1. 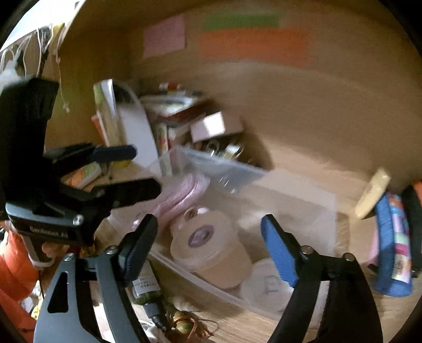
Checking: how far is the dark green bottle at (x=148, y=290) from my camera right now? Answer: 12.9 centimetres
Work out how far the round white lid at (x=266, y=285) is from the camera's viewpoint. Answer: 13.3 centimetres
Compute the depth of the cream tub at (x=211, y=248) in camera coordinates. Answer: 12.3 centimetres
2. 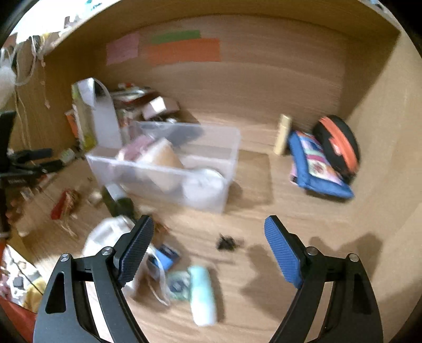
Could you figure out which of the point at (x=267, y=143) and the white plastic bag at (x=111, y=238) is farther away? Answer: the point at (x=267, y=143)
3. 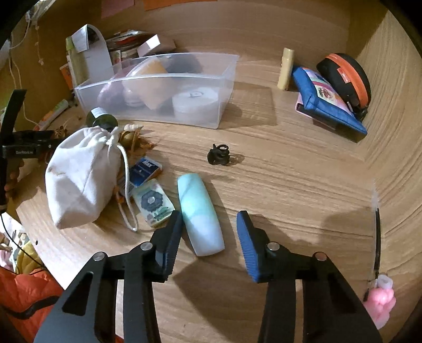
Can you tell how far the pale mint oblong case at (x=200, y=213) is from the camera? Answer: 11.5 centimetres
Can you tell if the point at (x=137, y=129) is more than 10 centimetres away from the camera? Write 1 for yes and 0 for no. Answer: 1
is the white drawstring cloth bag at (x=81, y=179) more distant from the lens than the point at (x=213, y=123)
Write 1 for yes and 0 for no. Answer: 0
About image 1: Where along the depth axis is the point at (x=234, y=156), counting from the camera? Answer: 27.5 centimetres
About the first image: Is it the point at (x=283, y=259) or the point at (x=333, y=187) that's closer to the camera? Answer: the point at (x=283, y=259)
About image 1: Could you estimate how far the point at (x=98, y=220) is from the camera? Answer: 8.0 centimetres
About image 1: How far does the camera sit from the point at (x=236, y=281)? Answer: 13.0 centimetres
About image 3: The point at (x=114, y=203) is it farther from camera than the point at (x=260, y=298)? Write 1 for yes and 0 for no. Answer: 1
